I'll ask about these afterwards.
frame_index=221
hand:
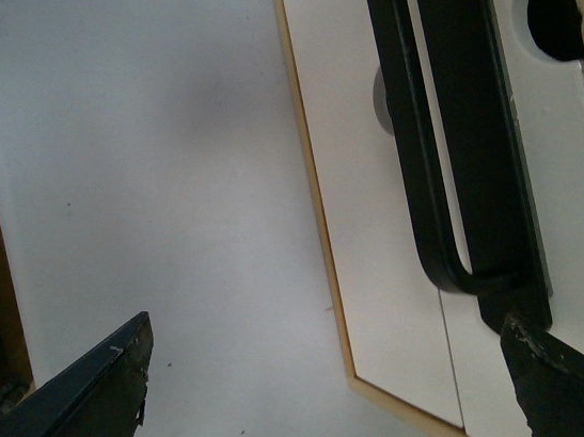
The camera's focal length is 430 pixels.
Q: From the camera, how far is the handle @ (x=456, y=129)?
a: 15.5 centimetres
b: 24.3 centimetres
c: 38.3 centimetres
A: a
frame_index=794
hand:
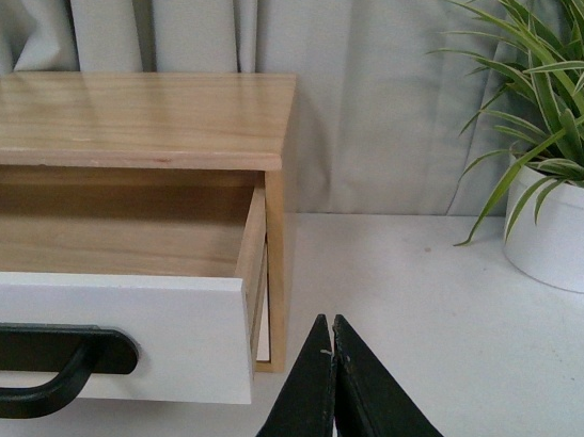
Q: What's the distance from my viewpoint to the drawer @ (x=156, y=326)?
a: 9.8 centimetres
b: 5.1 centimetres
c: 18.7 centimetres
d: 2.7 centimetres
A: c
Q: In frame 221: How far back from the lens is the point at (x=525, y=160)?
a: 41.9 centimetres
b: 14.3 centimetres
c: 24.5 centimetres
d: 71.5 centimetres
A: b
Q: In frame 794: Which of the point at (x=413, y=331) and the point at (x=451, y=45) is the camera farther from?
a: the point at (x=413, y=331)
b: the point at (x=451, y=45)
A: b
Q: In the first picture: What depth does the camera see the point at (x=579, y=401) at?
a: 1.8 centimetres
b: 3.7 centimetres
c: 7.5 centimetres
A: c
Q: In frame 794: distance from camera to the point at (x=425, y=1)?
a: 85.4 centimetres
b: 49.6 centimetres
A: b
